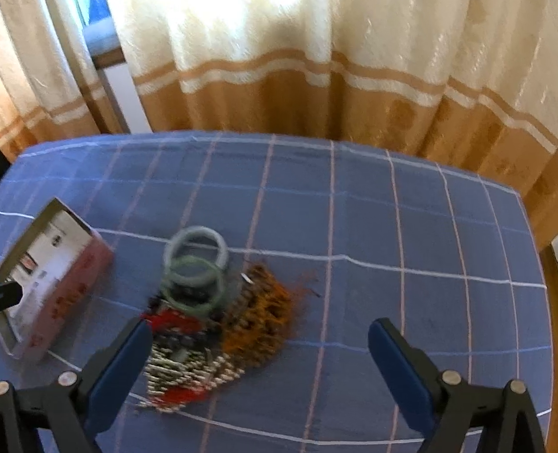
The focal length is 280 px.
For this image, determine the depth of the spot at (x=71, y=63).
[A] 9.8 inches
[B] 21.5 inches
B
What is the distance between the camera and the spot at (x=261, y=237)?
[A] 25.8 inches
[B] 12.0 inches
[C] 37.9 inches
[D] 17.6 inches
B
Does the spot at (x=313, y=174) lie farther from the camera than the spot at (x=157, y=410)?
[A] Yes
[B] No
A
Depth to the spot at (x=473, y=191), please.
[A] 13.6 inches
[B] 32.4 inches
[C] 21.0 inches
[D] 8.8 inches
A
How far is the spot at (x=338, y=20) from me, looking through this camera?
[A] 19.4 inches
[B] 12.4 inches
A
